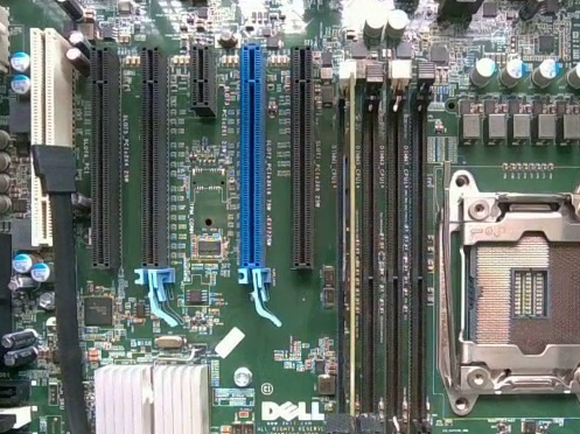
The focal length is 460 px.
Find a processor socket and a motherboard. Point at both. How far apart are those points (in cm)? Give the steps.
Processor socket: pixel (529, 270), depth ≈ 19.1 cm
Motherboard: pixel (344, 209), depth ≈ 19.2 cm
Offset across the image ≈ 8.1 cm
Depth offset = 19.2 − 19.1 = 0.1 cm
Total distance = √(offset across the image² + depth offset²) = √(8.1² + 0.1²) = 8.1 cm
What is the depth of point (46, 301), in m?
0.191
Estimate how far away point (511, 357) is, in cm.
19.0
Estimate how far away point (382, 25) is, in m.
0.185
